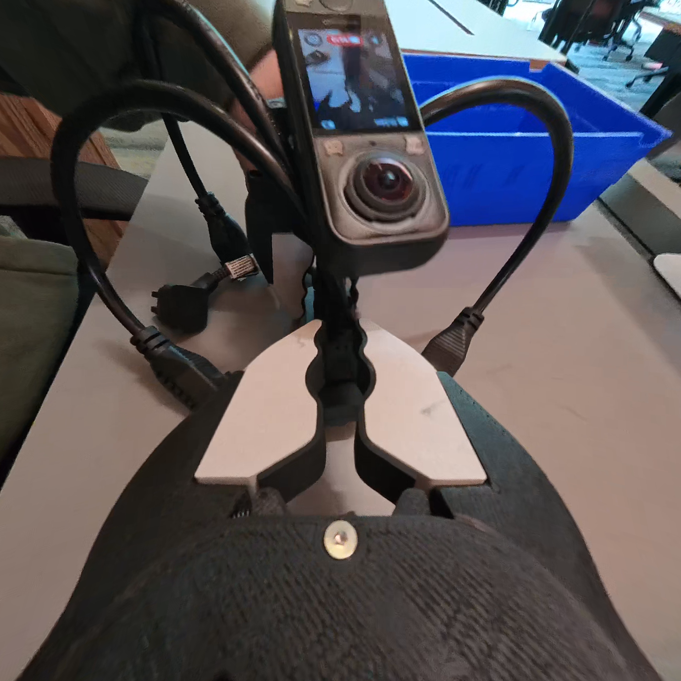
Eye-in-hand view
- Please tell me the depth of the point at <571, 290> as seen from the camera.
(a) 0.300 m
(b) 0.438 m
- a
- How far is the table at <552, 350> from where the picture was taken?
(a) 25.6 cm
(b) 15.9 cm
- a
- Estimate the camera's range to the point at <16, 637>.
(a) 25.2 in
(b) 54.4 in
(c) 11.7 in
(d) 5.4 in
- d
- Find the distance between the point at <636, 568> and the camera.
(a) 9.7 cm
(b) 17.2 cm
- b
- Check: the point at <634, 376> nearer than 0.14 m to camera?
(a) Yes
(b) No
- b
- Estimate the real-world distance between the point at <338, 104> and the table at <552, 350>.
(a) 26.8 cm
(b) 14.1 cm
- a
